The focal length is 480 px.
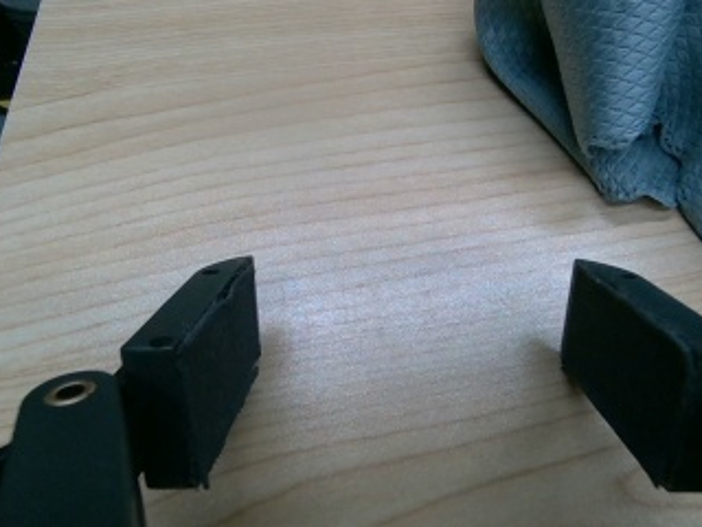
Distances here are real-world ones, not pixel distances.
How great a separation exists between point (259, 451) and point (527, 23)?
0.135m

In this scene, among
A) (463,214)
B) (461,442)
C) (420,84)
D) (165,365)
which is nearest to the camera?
(165,365)

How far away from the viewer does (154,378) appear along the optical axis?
0.063 metres

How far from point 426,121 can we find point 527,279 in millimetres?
56

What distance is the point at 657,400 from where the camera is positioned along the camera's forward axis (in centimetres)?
6.7

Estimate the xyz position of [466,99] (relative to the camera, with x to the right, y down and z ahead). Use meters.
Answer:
(0.035, -0.050, 0.144)

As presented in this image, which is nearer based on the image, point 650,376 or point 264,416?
point 650,376

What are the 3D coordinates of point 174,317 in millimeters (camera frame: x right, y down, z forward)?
(-25, 8, 70)

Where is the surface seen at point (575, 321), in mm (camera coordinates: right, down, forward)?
(42, 11, 87)

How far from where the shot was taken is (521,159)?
13.4 centimetres

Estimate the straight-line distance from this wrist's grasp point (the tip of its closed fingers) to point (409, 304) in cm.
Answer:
0.2

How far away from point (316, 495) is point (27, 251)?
94 millimetres

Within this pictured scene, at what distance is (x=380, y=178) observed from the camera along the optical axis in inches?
5.16

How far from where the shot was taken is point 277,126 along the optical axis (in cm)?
14.2

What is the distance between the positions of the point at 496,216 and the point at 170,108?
102mm

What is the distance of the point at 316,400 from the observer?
0.339ft

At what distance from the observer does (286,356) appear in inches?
4.26

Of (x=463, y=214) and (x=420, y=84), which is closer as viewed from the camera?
(x=463, y=214)

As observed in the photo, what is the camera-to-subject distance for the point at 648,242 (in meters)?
0.121

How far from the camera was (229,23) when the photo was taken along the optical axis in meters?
0.166

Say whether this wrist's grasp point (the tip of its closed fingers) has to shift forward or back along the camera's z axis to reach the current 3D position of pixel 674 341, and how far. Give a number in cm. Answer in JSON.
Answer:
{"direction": "back", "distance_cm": 5.0}

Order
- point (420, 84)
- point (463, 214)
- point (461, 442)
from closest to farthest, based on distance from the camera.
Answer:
1. point (461, 442)
2. point (463, 214)
3. point (420, 84)

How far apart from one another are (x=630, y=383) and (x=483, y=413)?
0.035 meters

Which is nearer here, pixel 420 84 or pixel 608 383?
pixel 608 383

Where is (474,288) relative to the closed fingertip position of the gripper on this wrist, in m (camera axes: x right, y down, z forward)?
(0.017, -0.001, 0.002)

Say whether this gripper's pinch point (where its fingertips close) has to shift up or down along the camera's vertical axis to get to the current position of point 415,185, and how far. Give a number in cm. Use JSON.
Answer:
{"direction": "up", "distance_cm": 2.9}
